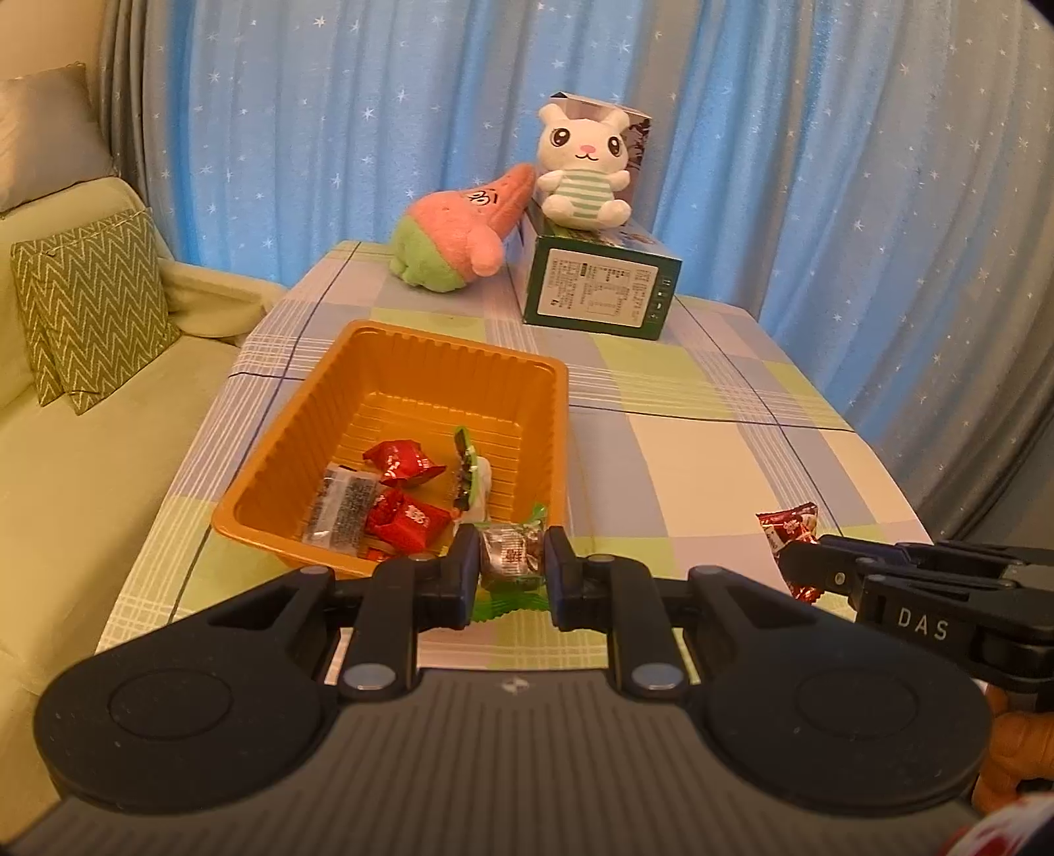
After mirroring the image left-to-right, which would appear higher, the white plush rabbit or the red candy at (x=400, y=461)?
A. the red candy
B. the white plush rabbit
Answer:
B. the white plush rabbit
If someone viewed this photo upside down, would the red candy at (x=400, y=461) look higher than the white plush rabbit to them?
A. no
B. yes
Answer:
B. yes
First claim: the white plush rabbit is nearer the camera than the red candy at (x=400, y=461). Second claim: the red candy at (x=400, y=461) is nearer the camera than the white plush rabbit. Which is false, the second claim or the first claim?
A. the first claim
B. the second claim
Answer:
A. the first claim
